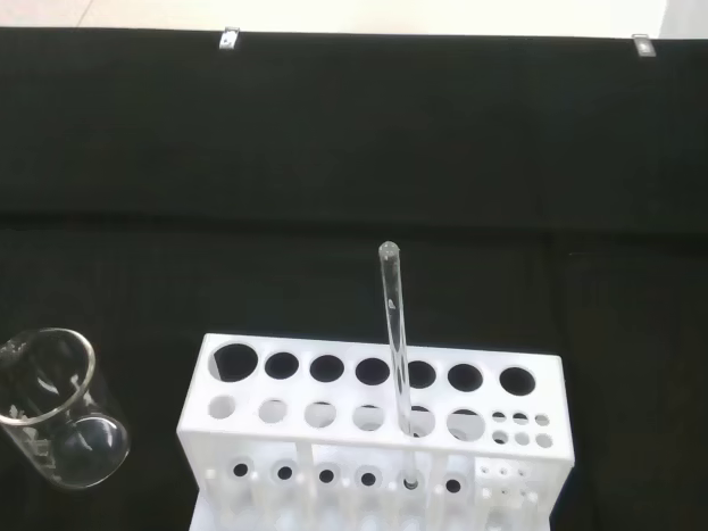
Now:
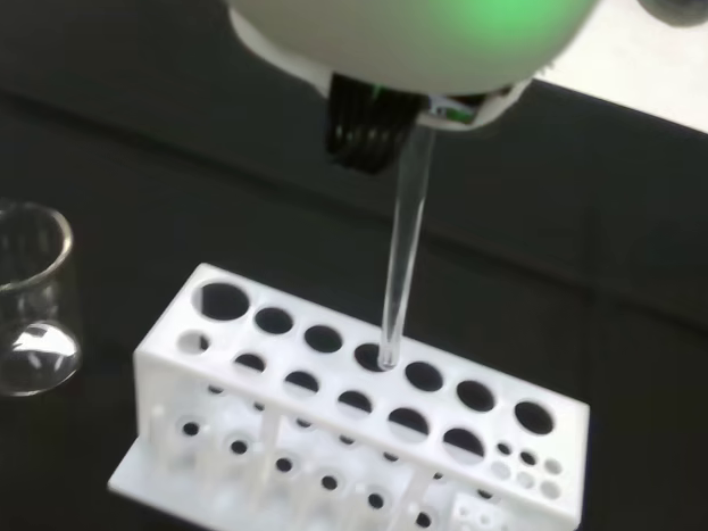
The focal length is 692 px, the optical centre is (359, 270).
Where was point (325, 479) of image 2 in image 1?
[364, 477]
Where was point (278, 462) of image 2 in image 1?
[321, 474]
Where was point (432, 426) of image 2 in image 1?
[435, 416]
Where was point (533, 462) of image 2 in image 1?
[526, 419]
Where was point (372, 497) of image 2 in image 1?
[406, 481]
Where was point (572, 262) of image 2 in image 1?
[524, 213]
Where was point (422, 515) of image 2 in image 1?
[451, 482]
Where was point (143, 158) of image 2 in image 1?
[121, 237]
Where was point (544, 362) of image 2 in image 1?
[522, 314]
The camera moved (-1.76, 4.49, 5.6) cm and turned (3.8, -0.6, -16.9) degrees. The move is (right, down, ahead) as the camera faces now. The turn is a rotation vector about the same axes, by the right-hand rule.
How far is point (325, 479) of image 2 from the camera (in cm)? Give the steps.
Same point in image 1: (364, 477)
Lens distortion: small
With the camera's turn undone = (364, 477) rotated by (-3.8, 0.6, 16.9) degrees = (303, 521)
Disparity in y = 521 - 479 = 42 px
Pixels from centre = 521 - 270 = 251 px
Depth = (focal length * move down - pixels from centre * move ahead) / disparity = (692 * 4.49 - 251 * 5.6) / 42 = (3107.08 - 1405.6) / 42 = 1701.48 / 42 = 40.5 cm
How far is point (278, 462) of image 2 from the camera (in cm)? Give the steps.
Same point in image 1: (321, 474)
Lens distortion: small
With the camera's turn undone = (321, 474) rotated by (-3.8, 0.6, 16.9) degrees = (262, 505)
Disparity in y = 505 - 462 = 43 px
Pixels from centre = 505 - 270 = 235 px
Depth = (focal length * move down - pixels from centre * move ahead) / disparity = (692 * 4.49 - 235 * 5.6) / 43 = (3107.08 - 1316) / 43 = 1791.08 / 43 = 41.7 cm
